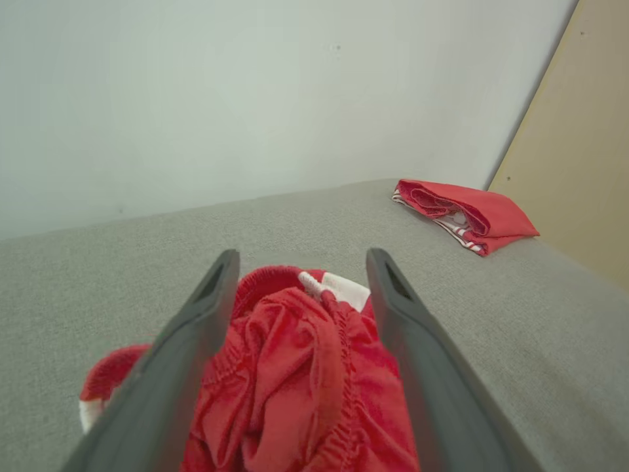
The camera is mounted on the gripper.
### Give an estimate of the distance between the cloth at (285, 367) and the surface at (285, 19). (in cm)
About 55.3 centimetres.

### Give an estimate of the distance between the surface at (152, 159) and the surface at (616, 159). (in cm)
About 115.8 centimetres.

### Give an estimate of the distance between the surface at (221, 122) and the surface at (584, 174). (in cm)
About 105.5 centimetres.

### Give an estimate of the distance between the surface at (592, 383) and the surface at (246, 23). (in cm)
About 59.5 centimetres.

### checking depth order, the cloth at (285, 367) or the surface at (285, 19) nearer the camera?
That would be the cloth at (285, 367).

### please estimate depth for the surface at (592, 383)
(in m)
Maybe 0.267 metres.

